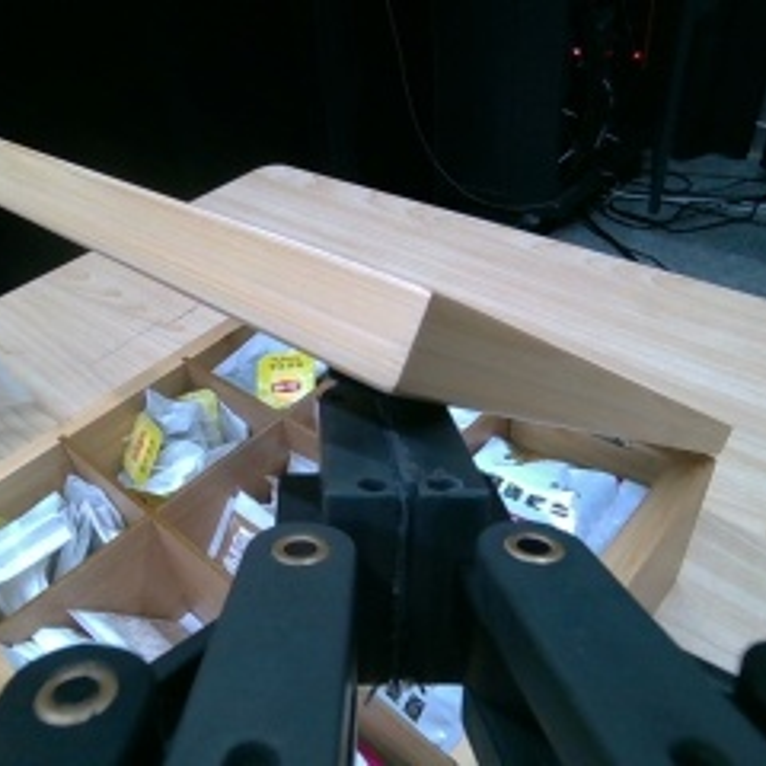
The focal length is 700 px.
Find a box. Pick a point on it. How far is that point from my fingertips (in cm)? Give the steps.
Where the fingertips would meet: pixel (372, 423), depth ≈ 11.2 cm
Box: pixel (151, 576), depth ≈ 27.1 cm
Forward = object depth - fingertip depth = 27.1 - 11.2 = 15.9 cm
Right of the fingertips ≈ -7.4 cm
Down from the fingertips ≈ 6.9 cm
Total distance = sqrt(forward^2 + right^2 + down^2) = sqrt(15.9^2 + (-7.4)^2 + 6.9^2) = 18.8 cm
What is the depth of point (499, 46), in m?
1.580
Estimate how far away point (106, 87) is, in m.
1.107
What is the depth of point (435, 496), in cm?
7.6
